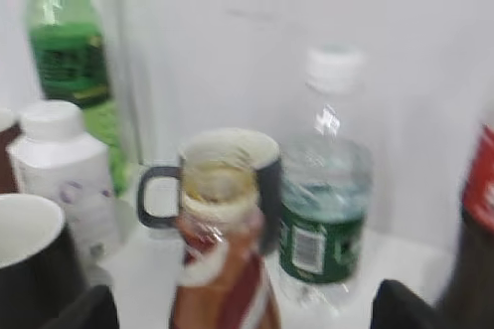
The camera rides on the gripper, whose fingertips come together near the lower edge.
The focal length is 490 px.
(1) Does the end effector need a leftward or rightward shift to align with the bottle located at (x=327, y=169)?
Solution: right
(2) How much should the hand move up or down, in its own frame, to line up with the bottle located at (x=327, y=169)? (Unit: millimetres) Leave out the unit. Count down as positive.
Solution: 21
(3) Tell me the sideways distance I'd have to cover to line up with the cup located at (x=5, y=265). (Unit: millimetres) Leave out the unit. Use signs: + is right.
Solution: -119
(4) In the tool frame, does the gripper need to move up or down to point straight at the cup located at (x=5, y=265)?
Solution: down
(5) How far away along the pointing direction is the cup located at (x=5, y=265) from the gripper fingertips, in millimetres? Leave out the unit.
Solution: 119
